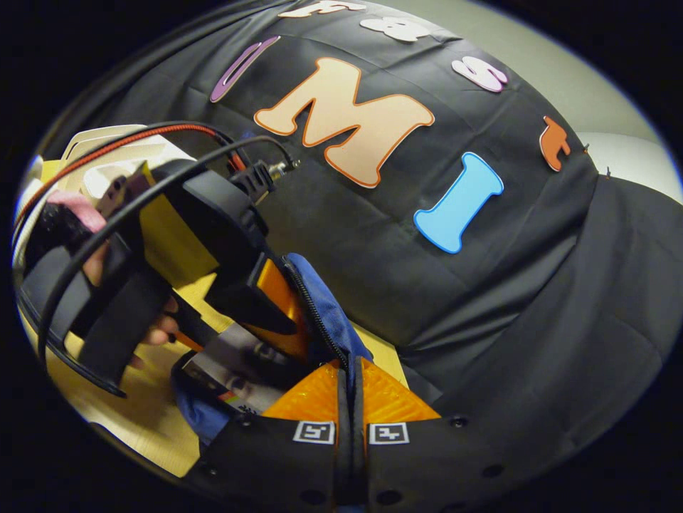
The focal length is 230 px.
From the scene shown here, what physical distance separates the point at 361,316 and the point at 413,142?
55.9cm

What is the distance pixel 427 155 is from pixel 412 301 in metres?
0.450

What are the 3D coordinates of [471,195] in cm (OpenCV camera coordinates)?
(34.1, -18.6, 51.3)

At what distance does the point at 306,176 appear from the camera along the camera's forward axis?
1.735 feet

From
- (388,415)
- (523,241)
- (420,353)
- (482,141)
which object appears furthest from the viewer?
(420,353)

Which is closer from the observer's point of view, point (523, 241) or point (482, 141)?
point (482, 141)

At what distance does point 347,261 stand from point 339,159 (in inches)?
11.64

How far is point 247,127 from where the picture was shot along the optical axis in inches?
18.81

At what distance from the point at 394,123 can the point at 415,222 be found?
29.3cm

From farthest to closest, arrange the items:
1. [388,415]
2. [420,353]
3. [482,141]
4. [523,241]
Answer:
[420,353] > [523,241] > [482,141] > [388,415]

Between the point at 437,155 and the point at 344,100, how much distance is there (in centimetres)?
28.2

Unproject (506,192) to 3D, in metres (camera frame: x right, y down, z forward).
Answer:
(0.467, -0.213, 0.504)

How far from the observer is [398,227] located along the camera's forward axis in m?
0.558

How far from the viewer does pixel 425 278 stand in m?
0.593

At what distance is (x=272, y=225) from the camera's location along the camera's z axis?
22.89 inches

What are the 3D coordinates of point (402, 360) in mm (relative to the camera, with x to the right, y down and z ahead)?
(211, 419, 708)

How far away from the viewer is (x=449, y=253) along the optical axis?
566 millimetres

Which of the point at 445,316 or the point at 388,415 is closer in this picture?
the point at 388,415

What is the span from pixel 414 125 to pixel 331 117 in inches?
8.06

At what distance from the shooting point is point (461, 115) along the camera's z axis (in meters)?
0.431

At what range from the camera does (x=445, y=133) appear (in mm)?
458

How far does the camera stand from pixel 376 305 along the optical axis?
2.068ft

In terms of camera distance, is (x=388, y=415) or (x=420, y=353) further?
(x=420, y=353)
